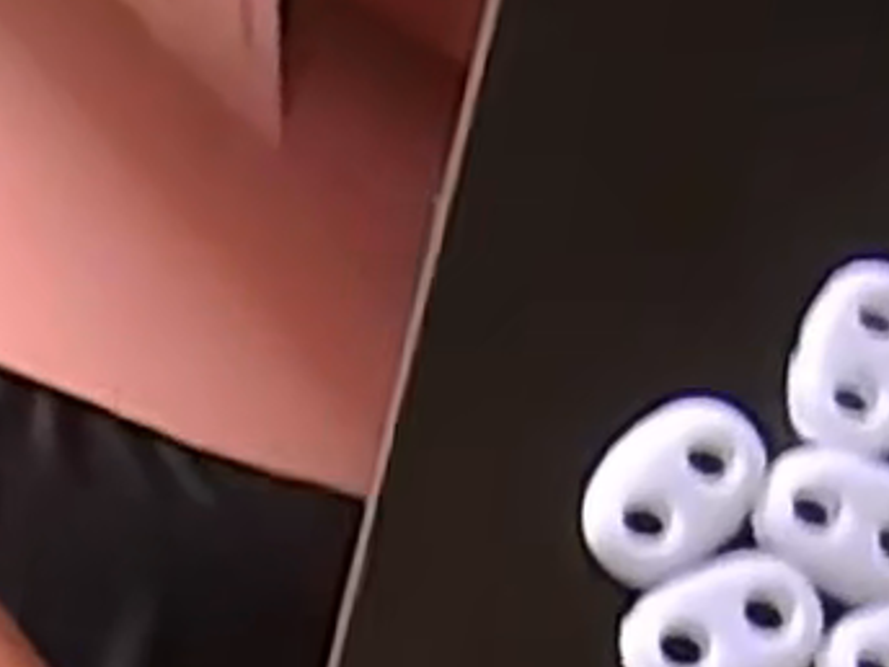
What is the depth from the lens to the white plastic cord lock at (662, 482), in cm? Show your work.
Edges: (595, 562), (751, 423)
Real size parallel to the image plane ≈ 2.3 cm
Size in the image = sqrt((751 - 595)^2 + (562 - 423)^2) = 209 px
Focal length ≈ 1880 px
Depth = focal length * real size / size in the image = 1880 * 2.3 / 209 = 20.7 cm
